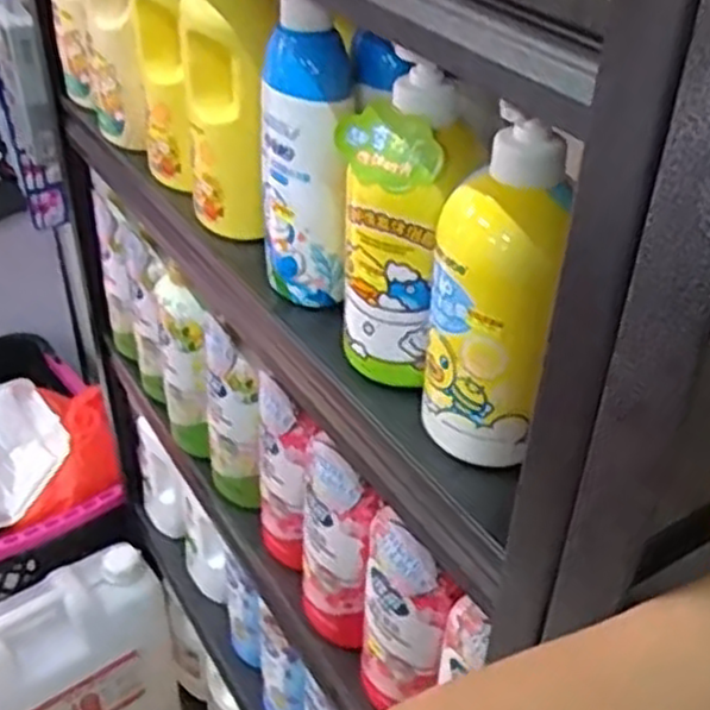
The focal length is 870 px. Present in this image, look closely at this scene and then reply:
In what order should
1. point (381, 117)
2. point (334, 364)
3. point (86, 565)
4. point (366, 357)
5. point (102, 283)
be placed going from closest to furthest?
point (381, 117), point (366, 357), point (334, 364), point (102, 283), point (86, 565)

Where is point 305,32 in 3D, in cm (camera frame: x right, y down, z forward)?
(-3.4, -22.3, 60.9)

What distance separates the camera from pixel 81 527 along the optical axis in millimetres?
1524

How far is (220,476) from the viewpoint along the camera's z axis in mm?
993

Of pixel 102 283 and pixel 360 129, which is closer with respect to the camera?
pixel 360 129

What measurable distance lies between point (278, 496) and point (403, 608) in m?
0.229

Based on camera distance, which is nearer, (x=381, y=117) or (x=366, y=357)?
(x=381, y=117)

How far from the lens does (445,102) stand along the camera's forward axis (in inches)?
21.18

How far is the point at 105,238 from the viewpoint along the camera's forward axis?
1.140 meters

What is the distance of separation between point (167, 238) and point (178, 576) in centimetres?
71.9

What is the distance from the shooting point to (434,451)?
1.849ft

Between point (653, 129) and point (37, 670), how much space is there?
132.7cm

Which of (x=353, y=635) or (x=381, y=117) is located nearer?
(x=381, y=117)

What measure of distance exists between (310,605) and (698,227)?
2.120 feet

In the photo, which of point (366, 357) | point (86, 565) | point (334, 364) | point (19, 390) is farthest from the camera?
point (19, 390)

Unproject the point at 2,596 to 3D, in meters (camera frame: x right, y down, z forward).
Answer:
(-0.591, 0.407, 1.513)

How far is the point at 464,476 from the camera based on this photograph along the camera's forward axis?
21.49 inches

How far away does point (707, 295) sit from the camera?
0.304m

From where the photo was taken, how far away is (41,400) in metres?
1.711

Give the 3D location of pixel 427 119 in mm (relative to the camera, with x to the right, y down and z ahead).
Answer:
(44, -141, 523)

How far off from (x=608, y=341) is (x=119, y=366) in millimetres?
1055

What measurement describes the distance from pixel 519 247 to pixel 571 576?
0.585 ft

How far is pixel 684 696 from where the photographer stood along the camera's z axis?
13.67 inches
